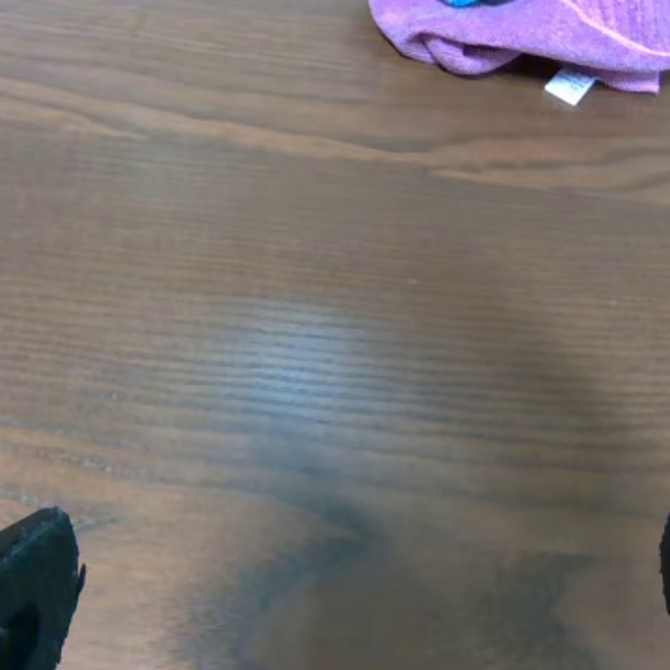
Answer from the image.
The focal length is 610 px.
> How far should you strafe to line up with the cloth seen at (626, 38)? Reply in plain English.
The lateral shift required before the jaws line up with the cloth seen at (626, 38) is 145 mm right.
> how far up or down should you move the gripper, in its own frame, to line up on the cloth seen at (626, 38)? Reply in plain English.
Viewed through the wrist-mounted camera, the cloth seen at (626, 38) is displaced vertically from the gripper's boresight by 81 mm up.
